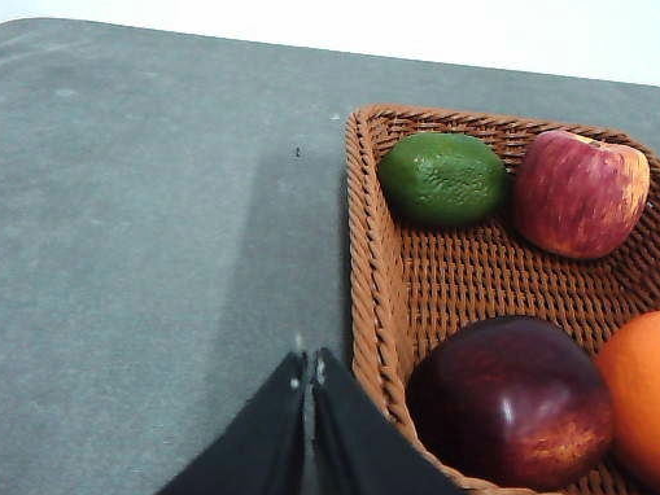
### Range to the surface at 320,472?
10.9 cm from the camera.

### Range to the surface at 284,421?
9.5 cm from the camera.

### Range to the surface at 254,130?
49.4 cm from the camera.

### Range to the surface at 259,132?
49.1 cm from the camera.

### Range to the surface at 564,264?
35.9 cm from the camera.

